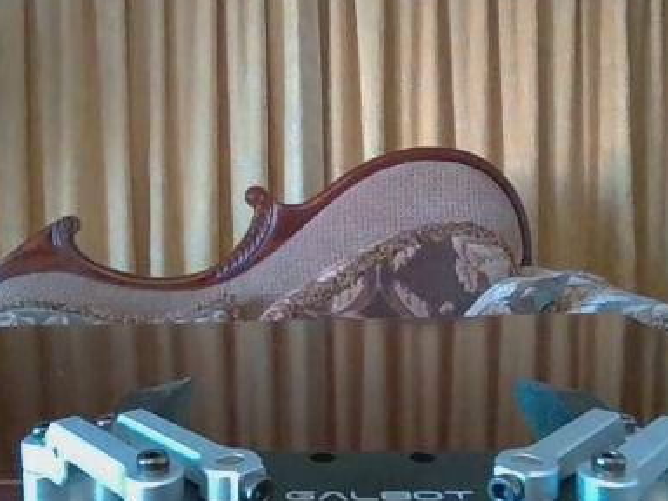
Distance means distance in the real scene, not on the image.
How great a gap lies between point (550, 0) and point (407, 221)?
1217 millimetres

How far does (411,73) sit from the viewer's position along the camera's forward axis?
2561 mm

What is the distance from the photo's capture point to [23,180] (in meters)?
2.485

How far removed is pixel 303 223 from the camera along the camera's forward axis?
2.033 metres

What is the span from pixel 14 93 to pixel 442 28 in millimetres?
1602

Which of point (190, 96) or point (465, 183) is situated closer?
point (465, 183)

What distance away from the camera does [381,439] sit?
0.471m

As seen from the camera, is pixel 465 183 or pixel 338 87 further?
pixel 338 87

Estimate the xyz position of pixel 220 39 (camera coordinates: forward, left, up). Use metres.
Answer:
(2.480, 0.418, 0.779)

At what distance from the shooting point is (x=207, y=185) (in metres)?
2.516

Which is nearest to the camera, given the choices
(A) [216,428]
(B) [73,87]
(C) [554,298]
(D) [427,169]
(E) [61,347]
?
(A) [216,428]

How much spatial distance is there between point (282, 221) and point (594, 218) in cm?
131.9

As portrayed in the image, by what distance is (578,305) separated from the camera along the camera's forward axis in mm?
1474

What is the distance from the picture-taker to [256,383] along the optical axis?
23.55 inches

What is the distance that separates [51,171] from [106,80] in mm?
393

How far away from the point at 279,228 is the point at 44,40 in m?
1.201

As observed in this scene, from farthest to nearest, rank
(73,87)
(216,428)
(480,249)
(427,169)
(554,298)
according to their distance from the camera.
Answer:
(73,87), (427,169), (480,249), (554,298), (216,428)

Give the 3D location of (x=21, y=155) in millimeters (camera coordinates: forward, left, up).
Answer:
(2475, 1150, 350)

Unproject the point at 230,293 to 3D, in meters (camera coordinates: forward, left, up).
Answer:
(1.956, 0.296, -0.121)

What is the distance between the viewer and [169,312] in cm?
188.5

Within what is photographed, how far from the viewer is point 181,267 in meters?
2.545

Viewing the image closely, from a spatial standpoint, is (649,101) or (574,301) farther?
(649,101)

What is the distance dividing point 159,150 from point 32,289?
2.583ft
